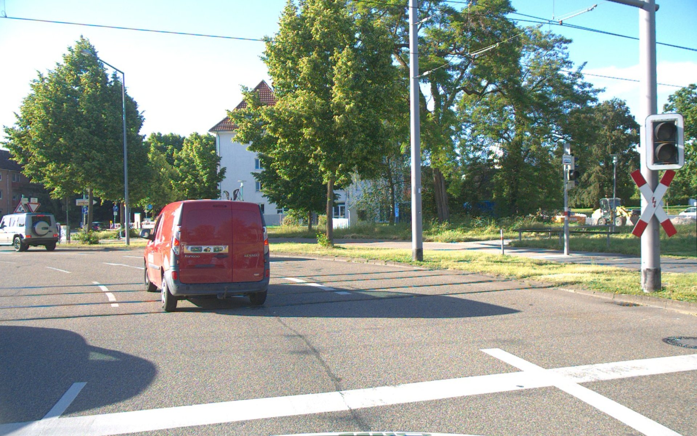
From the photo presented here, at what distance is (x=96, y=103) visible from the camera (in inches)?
1395

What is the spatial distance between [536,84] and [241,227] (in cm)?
3438

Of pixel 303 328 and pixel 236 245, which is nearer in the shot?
pixel 303 328

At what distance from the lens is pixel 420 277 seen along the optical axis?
14480 mm

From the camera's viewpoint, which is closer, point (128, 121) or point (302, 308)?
point (302, 308)

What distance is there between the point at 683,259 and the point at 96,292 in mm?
16748

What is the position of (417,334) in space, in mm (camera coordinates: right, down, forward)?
(818, 1466, 7545)

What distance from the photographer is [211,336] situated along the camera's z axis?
7.49 meters

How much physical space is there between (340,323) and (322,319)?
1.59 ft

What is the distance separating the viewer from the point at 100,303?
414 inches

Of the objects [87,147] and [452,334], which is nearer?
[452,334]

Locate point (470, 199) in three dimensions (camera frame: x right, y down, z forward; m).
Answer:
(8.14, -1.00, 40.94)

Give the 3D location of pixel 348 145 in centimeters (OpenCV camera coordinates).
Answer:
(-21, -257, 2298)

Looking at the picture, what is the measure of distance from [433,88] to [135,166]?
809 inches

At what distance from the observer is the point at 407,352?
21.5ft

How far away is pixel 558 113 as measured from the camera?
36855 millimetres

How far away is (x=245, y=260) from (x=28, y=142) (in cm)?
2991

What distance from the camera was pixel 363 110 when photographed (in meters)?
23.6

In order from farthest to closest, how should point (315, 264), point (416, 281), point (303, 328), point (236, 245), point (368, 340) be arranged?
point (315, 264) > point (416, 281) > point (236, 245) > point (303, 328) > point (368, 340)

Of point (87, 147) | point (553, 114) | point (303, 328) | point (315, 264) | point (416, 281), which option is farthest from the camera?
point (553, 114)

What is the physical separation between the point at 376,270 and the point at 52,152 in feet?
84.2

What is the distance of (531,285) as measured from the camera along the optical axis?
41.6 ft

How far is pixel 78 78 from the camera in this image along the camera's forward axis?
36.1 metres
